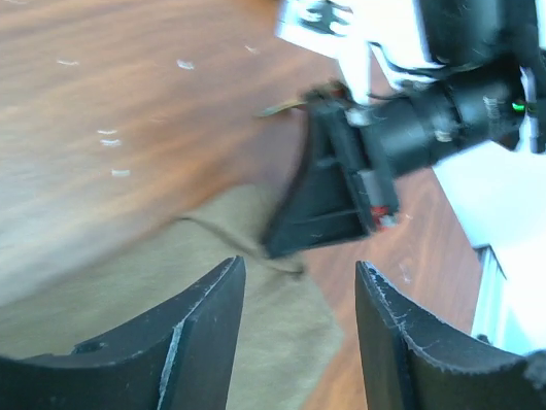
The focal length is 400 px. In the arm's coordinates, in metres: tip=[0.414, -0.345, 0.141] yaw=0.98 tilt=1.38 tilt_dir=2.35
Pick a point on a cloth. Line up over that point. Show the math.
Cloth: pixel (289, 335)
Going straight down, the gripper lands at: (136, 313)
Error right in the picture ≈ 0.122 m
Error up in the picture ≈ 0.000 m
Picture right, in the arm's axes = (cos(yaw), sin(yaw)) = (cos(0.98), sin(0.98)) = (0.557, 0.830)
Picture up, in the arm's axes = (-sin(yaw), cos(yaw)) = (-0.830, 0.557)
Move = error right × picture right + error up × picture up = 0.122 × (0.557, 0.830) + 0.000 × (-0.830, 0.557) = (0.068, 0.101) m
Target = tip + move = (0.414, -0.345) + (0.068, 0.101) = (0.482, -0.244) m
Distance to move = √(0.068² + 0.101²) = 0.122 m
Lined up already (within 0.02 m)? 0.122 ≥ 0.02, so no
